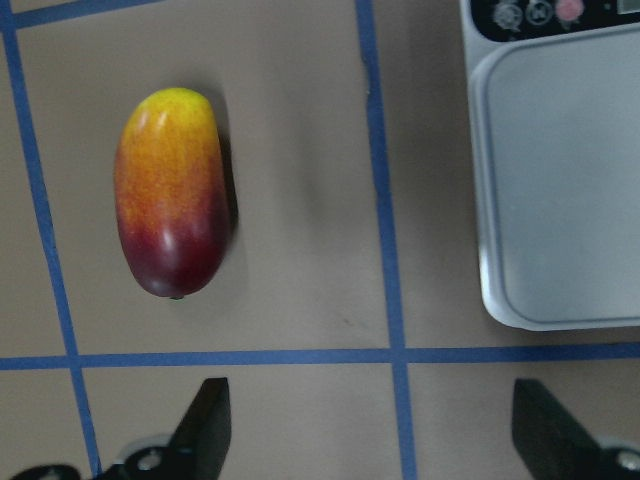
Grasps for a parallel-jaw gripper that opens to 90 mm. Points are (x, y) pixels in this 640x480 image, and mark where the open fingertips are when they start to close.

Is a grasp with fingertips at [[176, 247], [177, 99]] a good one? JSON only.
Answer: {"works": false, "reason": "too_narrow"}

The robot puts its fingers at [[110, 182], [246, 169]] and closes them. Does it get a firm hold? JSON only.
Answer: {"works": true}

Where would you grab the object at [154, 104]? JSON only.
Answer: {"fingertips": [[113, 162], [249, 205]]}

